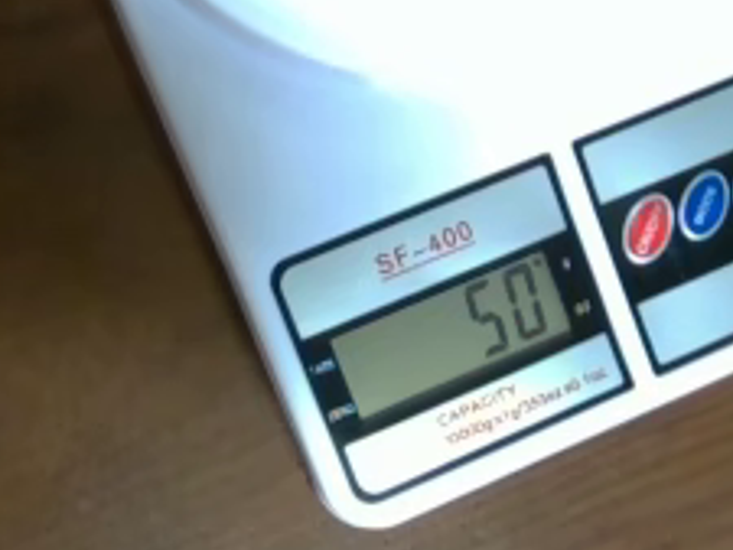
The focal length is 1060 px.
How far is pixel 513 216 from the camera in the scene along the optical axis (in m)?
0.235

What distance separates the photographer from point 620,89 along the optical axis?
24.3 cm

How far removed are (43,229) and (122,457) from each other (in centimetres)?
5.4

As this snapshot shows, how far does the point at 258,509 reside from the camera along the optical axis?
23.4 cm

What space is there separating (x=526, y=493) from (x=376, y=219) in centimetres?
7.4

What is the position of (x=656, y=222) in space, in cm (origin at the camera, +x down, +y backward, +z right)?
(-1.1, -24.4, 6.3)

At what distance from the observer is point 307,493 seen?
23.7 cm

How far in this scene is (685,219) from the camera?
0.246 meters

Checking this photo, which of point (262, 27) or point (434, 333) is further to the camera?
point (434, 333)

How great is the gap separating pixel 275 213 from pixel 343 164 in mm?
18

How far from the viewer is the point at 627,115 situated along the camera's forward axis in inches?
9.59

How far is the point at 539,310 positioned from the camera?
0.236 meters

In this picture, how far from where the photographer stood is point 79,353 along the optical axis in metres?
0.231

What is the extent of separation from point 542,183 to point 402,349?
0.156 feet

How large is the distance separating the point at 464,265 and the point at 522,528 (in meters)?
0.064

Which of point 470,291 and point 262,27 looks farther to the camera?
point 470,291

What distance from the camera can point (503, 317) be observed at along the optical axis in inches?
9.19

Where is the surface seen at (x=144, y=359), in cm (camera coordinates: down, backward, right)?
(1.9, -23.4, -5.0)

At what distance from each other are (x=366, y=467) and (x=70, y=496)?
6.6cm

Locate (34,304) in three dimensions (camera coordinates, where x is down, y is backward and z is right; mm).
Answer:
(6, -231, -74)
